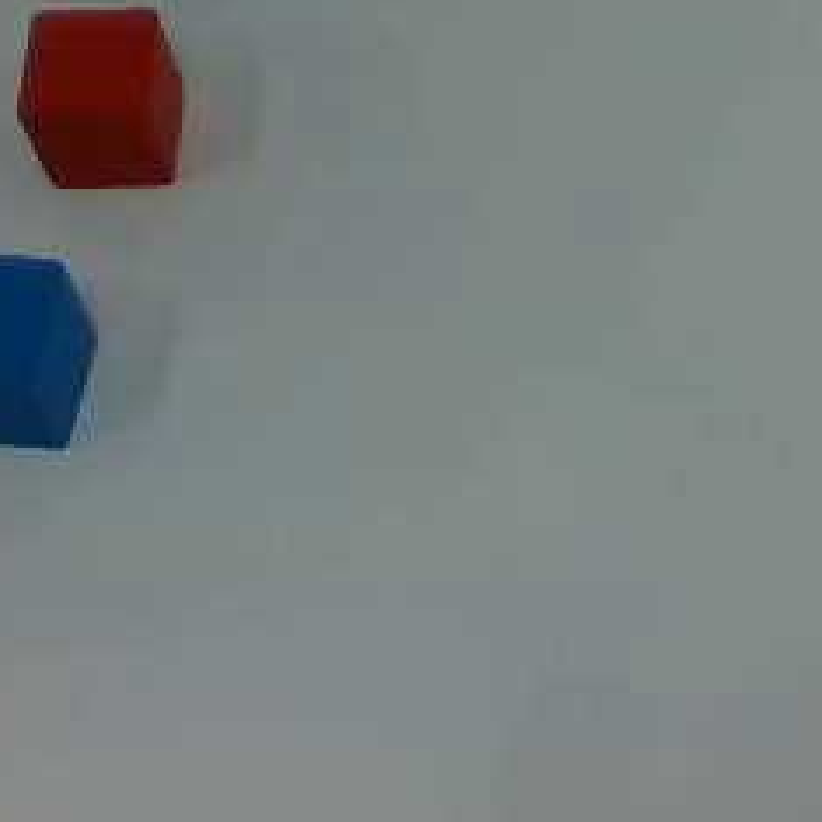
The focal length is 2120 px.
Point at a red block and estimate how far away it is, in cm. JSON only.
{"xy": [103, 89], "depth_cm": 47.9}
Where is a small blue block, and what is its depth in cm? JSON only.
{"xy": [1, 341], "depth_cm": 44.4}
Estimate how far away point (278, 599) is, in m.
0.44
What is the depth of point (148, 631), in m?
0.44
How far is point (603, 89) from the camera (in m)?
0.51
